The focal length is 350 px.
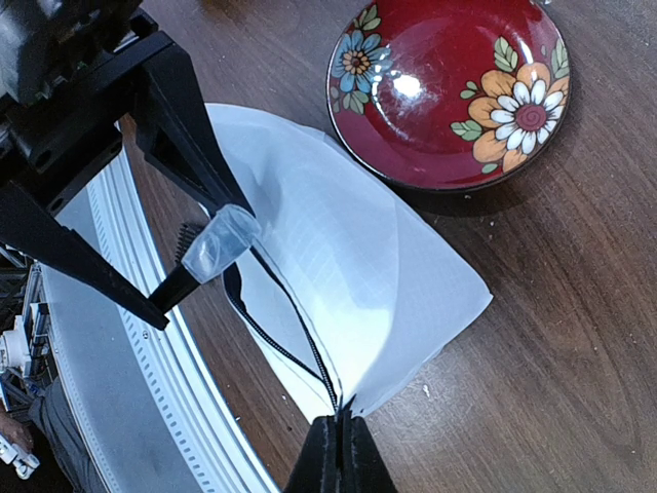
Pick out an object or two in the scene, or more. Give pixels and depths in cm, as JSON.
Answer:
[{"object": "plate", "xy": [452, 92], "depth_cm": 19.4}]

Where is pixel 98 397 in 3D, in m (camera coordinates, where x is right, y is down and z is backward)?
(-0.403, 0.263, -0.461)

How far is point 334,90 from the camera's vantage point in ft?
0.732

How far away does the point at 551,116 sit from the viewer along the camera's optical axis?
156 mm

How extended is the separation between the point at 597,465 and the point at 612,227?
5.91 inches

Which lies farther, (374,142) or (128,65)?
(374,142)

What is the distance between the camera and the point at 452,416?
197 millimetres

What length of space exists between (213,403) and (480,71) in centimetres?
35.9

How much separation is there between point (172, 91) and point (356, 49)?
155 millimetres

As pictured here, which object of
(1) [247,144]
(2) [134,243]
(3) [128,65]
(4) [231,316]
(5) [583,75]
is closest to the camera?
(3) [128,65]

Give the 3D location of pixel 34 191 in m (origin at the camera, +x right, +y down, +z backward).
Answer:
(-0.126, -0.022, -0.108)

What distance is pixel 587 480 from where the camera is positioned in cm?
14.6

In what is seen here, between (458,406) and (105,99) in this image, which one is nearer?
(105,99)

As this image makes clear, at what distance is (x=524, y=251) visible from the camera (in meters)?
0.180

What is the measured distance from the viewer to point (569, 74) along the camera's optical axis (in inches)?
5.79

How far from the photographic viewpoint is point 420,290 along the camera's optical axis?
4.88 inches

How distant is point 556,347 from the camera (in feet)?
0.550
